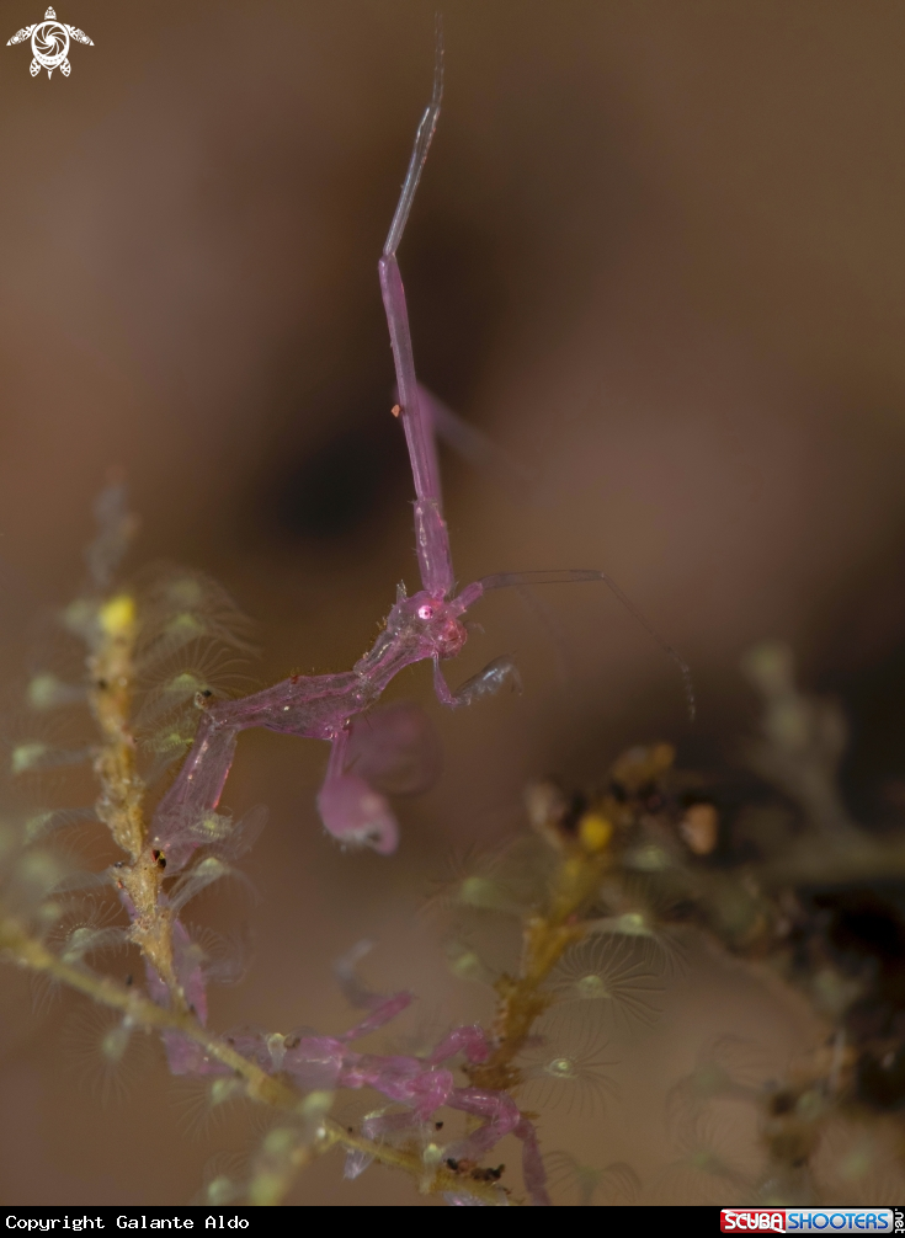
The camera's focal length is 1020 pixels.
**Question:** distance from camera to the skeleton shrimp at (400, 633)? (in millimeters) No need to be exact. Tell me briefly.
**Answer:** The depth is 14mm.

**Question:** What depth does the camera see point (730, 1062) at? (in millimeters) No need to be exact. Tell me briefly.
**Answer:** 13mm from the camera.

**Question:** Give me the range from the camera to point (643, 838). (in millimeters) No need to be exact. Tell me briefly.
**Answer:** Its depth is about 12mm.

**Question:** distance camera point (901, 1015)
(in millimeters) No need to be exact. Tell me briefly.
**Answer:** About 12mm.

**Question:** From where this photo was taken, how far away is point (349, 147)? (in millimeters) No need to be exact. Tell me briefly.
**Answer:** 16mm from the camera.

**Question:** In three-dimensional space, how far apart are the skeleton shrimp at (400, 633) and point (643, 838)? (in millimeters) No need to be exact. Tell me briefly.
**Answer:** My estimate is 4mm.

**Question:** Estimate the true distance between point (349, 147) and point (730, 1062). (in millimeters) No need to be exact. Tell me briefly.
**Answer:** 14mm or so.

